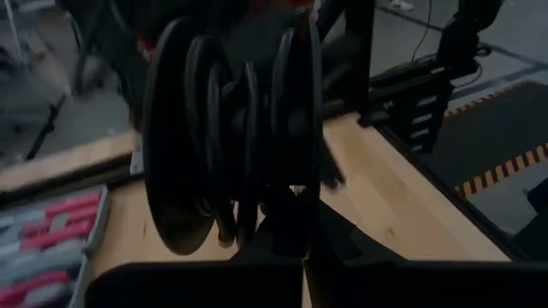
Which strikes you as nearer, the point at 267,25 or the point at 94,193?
the point at 267,25

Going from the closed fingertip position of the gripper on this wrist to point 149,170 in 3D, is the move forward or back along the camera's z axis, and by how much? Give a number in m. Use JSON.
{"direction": "back", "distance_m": 0.021}

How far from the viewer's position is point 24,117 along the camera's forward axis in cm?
233.1

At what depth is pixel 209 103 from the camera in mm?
97

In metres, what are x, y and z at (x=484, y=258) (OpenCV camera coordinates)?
(0.231, 0.114, 0.305)

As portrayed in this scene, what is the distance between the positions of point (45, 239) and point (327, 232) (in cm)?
49.0

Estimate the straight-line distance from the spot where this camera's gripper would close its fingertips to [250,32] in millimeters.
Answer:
128

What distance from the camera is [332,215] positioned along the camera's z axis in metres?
0.08

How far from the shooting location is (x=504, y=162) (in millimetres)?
1265

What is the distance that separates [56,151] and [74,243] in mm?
2158

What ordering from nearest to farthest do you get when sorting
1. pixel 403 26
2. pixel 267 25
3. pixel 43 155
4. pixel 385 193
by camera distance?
pixel 267 25 < pixel 385 193 < pixel 43 155 < pixel 403 26

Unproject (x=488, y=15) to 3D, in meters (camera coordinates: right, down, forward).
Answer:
(0.374, -0.247, 0.483)

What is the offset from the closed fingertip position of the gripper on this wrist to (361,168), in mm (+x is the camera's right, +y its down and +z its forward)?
(123, 1, 321)

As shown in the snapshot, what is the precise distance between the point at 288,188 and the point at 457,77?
0.62 meters

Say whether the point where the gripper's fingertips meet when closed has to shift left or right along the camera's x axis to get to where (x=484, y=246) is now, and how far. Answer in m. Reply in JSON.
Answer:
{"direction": "right", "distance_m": 0.228}

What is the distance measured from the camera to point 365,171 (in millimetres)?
425

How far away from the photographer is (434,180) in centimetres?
39.0

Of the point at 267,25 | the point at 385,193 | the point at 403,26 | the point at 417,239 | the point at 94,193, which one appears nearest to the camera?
the point at 267,25

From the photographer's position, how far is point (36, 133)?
88.99 inches

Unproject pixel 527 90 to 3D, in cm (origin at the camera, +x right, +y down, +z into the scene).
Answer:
(147.6, -38.8, 161.2)

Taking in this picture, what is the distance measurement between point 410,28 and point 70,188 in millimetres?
2849

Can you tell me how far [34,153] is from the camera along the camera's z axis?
207.2 cm

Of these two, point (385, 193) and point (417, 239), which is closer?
point (417, 239)

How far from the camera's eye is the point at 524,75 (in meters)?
1.71

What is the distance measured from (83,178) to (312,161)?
55.4 centimetres

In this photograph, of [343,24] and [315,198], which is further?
[343,24]

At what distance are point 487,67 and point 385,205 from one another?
2068mm
